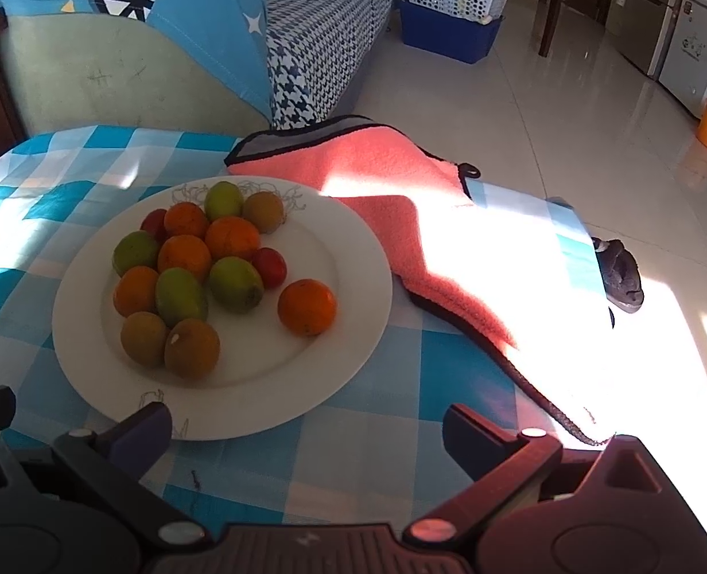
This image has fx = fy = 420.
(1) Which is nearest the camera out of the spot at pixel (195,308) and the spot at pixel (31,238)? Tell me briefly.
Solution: The closer one is the spot at pixel (195,308).
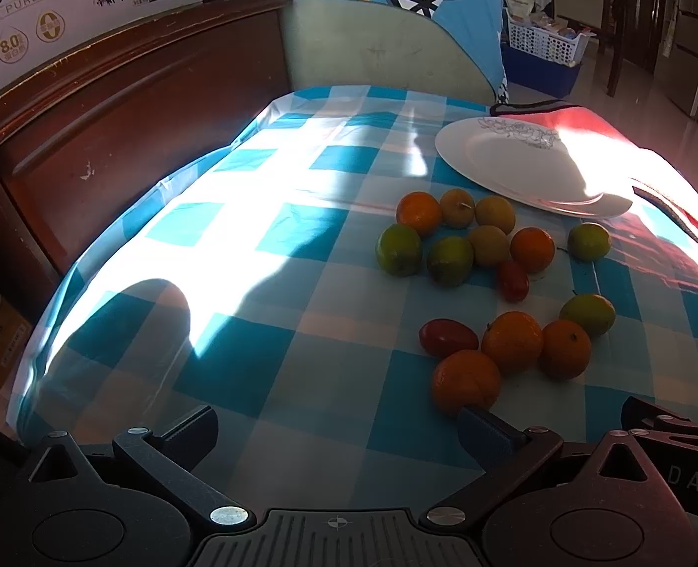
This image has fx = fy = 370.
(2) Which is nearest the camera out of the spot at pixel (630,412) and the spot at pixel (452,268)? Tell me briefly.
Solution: The closer one is the spot at pixel (630,412).
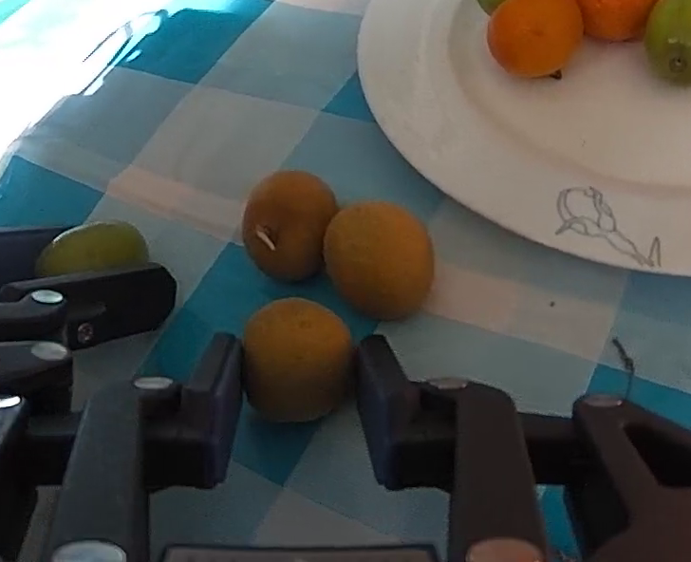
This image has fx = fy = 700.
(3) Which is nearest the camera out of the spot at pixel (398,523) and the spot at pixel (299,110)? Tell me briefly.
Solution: The closer one is the spot at pixel (398,523).
